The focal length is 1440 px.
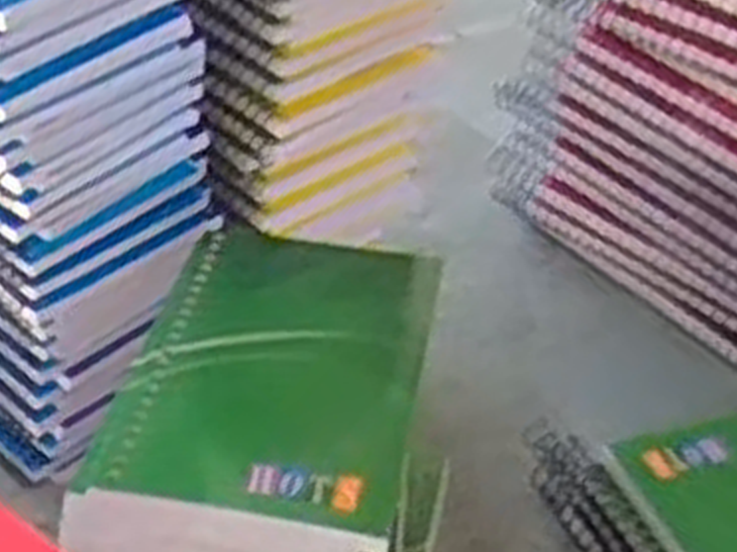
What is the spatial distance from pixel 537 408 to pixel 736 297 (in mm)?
94

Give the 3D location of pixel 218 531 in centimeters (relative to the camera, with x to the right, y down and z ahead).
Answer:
(-4.0, 6.8, 37.8)

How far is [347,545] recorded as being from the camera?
0.373 m

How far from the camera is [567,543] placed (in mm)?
549

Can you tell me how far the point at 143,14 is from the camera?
1.548 ft

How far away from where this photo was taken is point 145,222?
534mm

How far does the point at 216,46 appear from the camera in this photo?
21.44 inches

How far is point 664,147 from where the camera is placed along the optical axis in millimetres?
618

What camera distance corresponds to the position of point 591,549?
0.542m

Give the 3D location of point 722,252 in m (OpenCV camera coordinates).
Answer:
(0.142, -0.010, 0.618)

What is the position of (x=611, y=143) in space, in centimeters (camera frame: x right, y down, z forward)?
(10.2, -5.7, 64.4)

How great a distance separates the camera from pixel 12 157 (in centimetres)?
45.6

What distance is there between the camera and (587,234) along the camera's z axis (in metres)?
0.677
